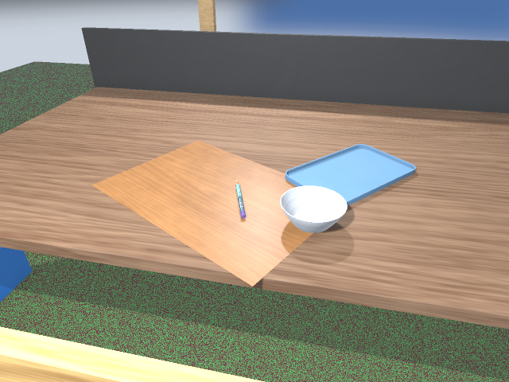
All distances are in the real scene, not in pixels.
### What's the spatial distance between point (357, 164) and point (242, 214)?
36.3 centimetres

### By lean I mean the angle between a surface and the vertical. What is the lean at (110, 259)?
0°

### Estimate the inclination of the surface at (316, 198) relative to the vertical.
32°

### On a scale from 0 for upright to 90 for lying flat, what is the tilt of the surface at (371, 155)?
88°

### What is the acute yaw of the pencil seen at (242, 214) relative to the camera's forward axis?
7°

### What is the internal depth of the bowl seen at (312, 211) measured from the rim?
4.1 centimetres

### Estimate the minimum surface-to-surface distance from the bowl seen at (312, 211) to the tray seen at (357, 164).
1.9 centimetres

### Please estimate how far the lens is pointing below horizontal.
32°

